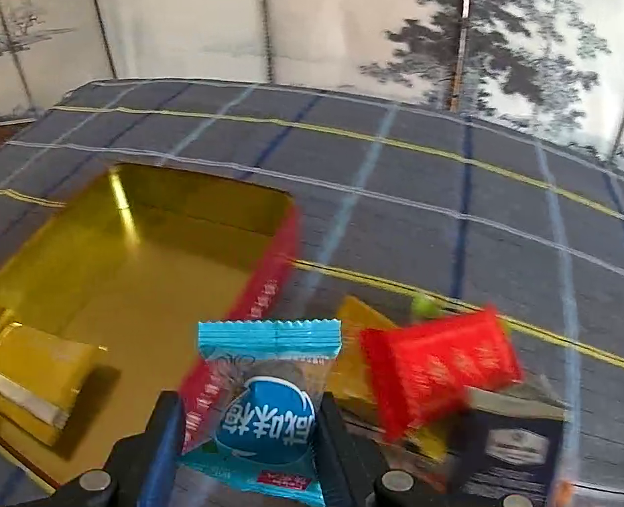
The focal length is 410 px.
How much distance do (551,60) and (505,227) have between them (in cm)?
73.8

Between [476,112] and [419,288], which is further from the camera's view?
[476,112]

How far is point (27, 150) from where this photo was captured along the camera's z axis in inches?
18.40

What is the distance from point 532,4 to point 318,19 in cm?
52.2

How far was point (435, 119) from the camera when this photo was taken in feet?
1.677

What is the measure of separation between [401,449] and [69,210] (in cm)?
29.3

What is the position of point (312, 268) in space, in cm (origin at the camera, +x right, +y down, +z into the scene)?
(0.0, 1.1, 30.6)

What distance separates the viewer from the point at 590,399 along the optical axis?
0.745 ft

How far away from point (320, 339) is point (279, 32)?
104.2cm

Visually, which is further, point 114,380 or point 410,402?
point 114,380

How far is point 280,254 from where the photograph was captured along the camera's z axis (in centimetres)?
26.6

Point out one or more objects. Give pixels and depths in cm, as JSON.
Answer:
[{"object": "gold tin", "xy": [132, 284], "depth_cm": 28.9}, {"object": "bench", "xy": [487, 204], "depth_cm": 37.6}, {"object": "blue snack packet", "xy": [266, 406], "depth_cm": 9.8}]

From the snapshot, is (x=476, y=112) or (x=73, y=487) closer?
(x=73, y=487)

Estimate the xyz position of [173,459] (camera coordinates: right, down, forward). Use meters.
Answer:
(-0.034, 0.052, 0.091)

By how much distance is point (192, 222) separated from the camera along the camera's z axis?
0.338 metres

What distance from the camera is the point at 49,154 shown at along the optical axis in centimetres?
45.2

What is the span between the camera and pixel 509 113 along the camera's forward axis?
90.9 cm

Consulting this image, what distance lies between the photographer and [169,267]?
0.302m
